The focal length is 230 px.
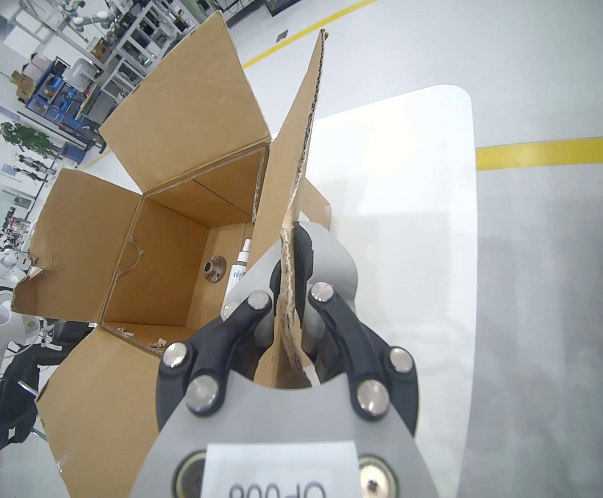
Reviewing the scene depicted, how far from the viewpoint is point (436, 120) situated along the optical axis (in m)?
0.306

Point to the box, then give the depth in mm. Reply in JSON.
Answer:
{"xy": [164, 244], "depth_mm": 439}

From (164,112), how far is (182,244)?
265 millimetres

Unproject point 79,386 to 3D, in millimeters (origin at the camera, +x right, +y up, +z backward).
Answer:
(-244, -169, -247)

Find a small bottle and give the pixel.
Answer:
(238, 270)

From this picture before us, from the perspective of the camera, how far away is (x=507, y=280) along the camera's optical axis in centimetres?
63.1

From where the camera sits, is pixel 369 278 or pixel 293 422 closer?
pixel 293 422

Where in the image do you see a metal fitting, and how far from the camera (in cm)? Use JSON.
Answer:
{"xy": [212, 268], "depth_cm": 44.8}

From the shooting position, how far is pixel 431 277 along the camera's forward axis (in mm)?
253

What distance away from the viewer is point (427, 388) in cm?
22.2

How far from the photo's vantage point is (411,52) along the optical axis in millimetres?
1157

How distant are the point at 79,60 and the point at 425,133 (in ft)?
20.144

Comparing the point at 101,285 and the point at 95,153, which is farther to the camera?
the point at 95,153

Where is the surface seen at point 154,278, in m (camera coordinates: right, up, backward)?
(-0.252, -0.069, -0.418)

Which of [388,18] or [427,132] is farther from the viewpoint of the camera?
[388,18]

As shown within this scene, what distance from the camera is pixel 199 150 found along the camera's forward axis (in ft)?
0.980

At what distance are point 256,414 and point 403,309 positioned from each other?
251 mm

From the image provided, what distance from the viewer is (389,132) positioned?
342 millimetres

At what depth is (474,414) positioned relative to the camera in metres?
0.578

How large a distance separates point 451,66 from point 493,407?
1378 millimetres
